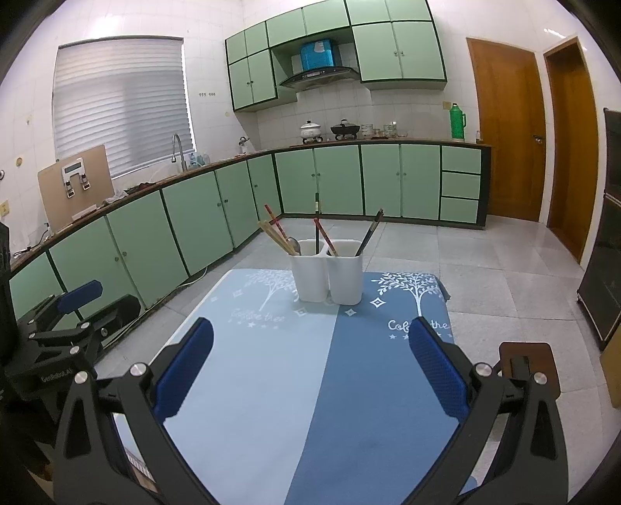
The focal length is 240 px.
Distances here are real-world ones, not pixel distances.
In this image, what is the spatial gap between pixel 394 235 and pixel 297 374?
1765 mm

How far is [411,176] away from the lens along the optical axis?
6.203ft

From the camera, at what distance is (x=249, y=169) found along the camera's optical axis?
2.07 metres

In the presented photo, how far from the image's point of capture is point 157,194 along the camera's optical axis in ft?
4.23

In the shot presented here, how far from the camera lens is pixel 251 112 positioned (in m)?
2.66

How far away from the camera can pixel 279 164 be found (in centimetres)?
240.0

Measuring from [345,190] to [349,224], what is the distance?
336 millimetres

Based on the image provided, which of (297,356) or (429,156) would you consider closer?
(297,356)

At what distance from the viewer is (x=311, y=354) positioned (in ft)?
1.29

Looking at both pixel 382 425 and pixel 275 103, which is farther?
pixel 275 103

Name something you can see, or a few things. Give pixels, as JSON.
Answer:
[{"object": "spoon", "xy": [294, 245]}, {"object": "brown stool", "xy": [530, 361]}]

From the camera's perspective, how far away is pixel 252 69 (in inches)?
79.21

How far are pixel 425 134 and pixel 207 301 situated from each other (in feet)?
8.27

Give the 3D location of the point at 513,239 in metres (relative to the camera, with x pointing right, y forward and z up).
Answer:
(1.826, 1.568, 0.132)

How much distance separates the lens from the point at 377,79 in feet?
5.38

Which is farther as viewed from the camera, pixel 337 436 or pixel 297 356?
pixel 297 356

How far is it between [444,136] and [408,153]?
2.293 ft

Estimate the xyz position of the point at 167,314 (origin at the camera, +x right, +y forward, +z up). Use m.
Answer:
(-0.954, 1.340, -0.398)
